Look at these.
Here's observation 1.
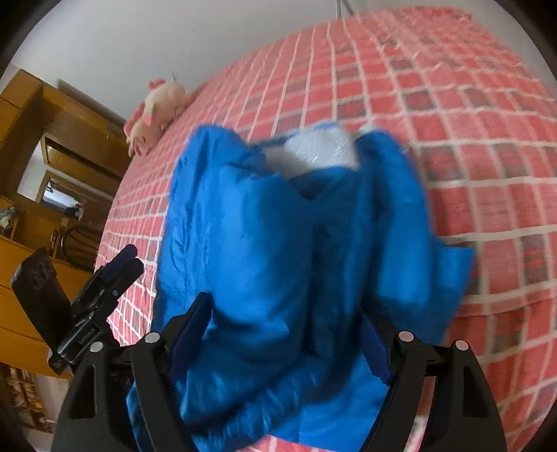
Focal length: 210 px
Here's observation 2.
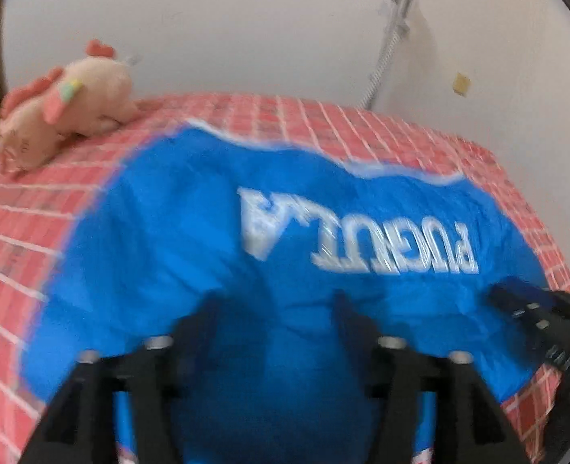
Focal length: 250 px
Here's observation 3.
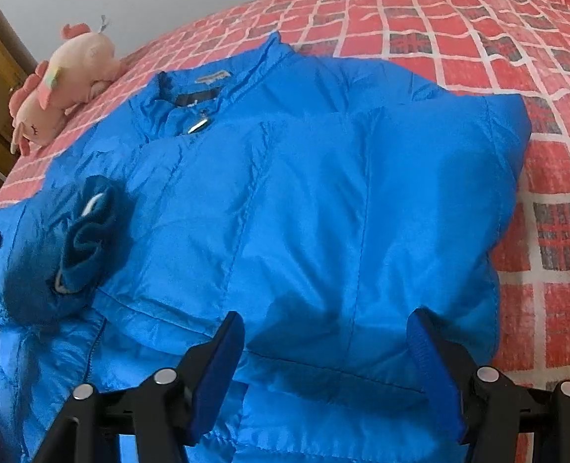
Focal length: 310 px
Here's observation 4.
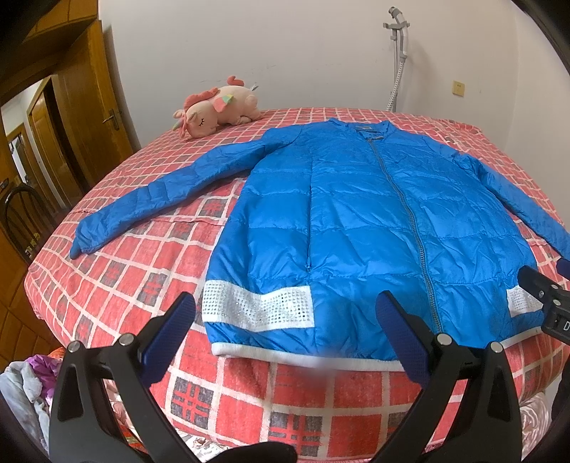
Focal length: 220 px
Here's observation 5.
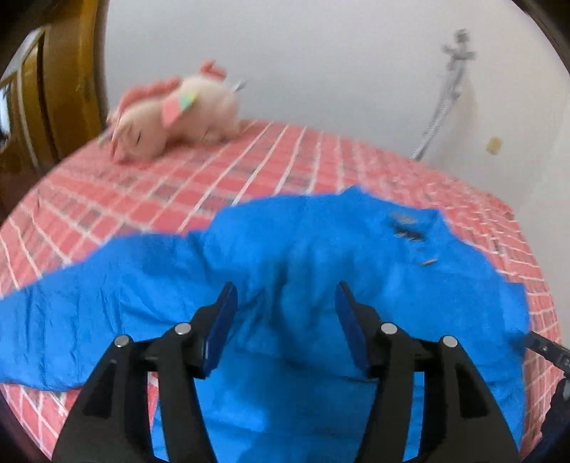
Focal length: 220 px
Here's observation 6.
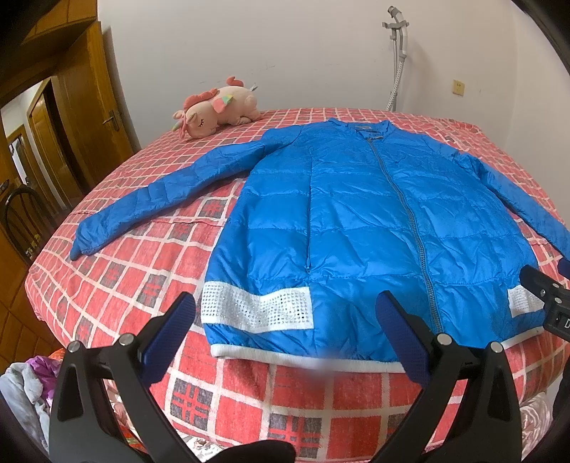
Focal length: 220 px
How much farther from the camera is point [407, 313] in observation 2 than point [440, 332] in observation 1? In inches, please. 1.9 in
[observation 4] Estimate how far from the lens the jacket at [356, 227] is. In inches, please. 9.3 in
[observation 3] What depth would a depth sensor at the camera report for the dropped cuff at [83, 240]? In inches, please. 6.8 in
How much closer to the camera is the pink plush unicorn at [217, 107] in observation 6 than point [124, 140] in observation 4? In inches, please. 29.8 in
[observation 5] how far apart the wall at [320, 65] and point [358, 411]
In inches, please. 40.1 in
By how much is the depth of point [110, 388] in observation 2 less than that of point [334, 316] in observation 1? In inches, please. 1.8 in
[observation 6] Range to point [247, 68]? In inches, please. 39.5 in
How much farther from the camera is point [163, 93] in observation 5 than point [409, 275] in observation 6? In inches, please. 5.3 in
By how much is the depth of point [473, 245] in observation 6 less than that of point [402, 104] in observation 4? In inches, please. 31.3 in
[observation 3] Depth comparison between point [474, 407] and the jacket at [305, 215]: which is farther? the jacket at [305, 215]
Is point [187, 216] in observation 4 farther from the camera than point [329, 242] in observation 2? yes
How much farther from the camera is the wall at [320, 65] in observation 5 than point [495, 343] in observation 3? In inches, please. 23.7 in
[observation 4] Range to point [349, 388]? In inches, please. 5.6 in
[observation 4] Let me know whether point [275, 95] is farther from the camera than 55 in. no
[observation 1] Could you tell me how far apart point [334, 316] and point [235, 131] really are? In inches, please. 14.0 in
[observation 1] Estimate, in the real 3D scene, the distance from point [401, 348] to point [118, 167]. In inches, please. 105.8 in
